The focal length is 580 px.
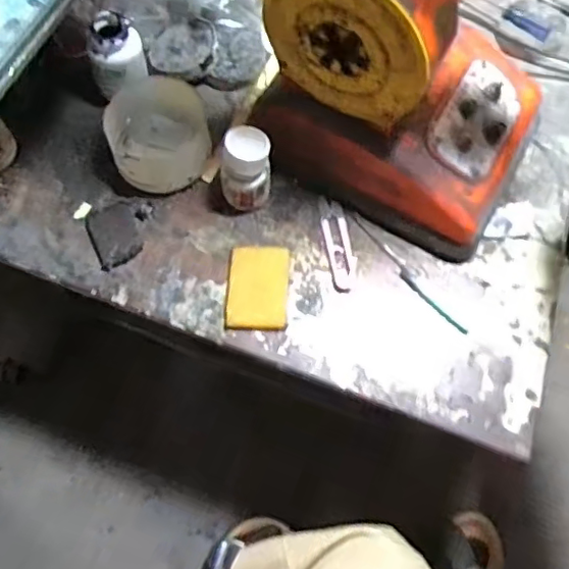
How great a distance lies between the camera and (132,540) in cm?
82.1

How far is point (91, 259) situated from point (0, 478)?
454 mm

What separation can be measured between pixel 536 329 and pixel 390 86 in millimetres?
248

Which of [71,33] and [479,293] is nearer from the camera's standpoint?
[479,293]

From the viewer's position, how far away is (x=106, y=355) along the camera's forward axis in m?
0.85

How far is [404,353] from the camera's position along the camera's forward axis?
0.50 meters

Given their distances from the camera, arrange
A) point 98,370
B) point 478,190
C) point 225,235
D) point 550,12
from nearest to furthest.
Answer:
point 478,190 < point 225,235 < point 550,12 < point 98,370

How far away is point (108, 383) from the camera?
2.796 ft

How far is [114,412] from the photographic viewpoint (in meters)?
0.86

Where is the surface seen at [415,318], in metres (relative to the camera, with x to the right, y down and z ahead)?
(0.112, 0.026, 0.509)

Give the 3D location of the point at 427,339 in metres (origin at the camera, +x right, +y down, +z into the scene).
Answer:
(0.121, 0.042, 0.503)

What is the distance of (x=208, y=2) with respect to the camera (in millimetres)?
544

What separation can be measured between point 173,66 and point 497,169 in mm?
327

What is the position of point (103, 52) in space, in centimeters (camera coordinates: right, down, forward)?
(-16.4, -21.1, 50.4)

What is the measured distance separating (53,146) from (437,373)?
0.41m

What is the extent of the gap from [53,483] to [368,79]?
69.1 cm

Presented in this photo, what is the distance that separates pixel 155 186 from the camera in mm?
516

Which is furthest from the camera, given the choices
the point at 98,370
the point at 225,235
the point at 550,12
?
the point at 98,370

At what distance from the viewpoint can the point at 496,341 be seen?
0.50m

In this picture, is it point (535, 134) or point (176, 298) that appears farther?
point (535, 134)

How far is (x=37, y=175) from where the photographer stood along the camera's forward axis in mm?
545

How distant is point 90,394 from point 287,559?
0.47m

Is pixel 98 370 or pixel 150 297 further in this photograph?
pixel 98 370
